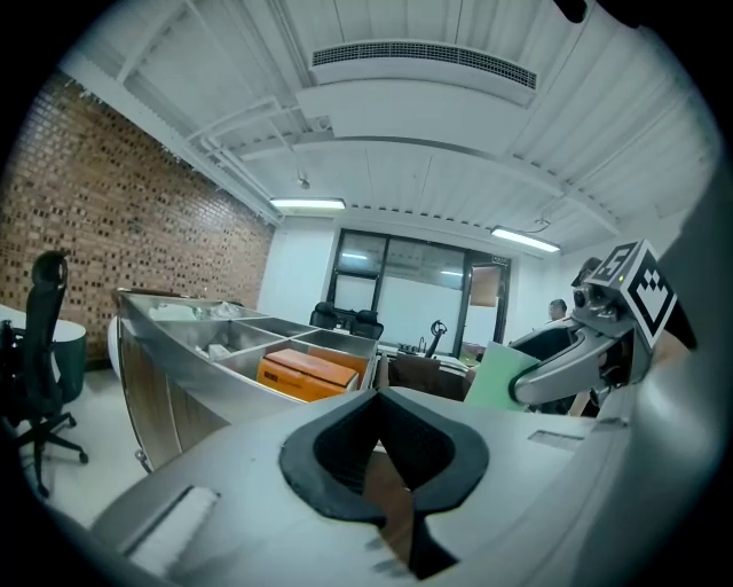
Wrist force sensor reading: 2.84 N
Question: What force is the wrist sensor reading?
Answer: 2.84 N

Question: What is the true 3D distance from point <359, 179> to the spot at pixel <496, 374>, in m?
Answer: 2.63

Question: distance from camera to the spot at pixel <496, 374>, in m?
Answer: 0.12

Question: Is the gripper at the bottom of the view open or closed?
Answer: The gripper looks partly open, with a gap between its dark fingers.

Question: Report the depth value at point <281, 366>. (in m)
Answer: 0.24

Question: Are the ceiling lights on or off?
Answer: They are on.

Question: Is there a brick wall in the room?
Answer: Yes, on the left.

